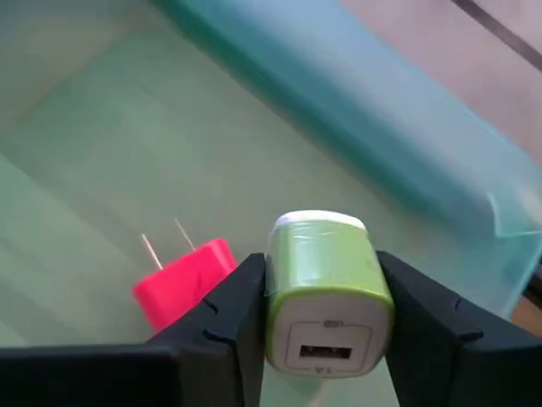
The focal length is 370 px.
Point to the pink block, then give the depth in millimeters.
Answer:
(190, 284), 112 millimeters

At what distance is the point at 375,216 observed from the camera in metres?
0.158

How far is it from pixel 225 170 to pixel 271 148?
0.022 metres

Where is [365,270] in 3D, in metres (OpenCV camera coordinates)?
(0.022, 0.016, 0.084)

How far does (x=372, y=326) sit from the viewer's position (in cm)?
8.2

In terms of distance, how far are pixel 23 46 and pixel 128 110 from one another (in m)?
0.049

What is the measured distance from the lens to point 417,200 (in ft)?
0.492

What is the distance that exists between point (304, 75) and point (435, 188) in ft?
0.218

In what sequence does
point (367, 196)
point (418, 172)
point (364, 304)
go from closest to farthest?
point (364, 304), point (418, 172), point (367, 196)

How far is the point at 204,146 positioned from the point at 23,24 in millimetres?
91

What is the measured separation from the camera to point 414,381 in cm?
7.4

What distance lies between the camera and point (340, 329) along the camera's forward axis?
82 mm

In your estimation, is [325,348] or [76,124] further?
[76,124]

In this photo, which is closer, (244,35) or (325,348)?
(325,348)

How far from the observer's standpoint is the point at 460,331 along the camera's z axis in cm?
6.0

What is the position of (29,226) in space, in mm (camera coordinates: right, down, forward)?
(-90, 9, 142)

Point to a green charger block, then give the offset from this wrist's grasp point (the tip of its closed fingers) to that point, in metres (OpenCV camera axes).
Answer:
(320, 296), offset (-0.006, 0.002, -0.030)

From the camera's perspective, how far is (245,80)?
0.541 ft

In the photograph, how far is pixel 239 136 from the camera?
161 mm
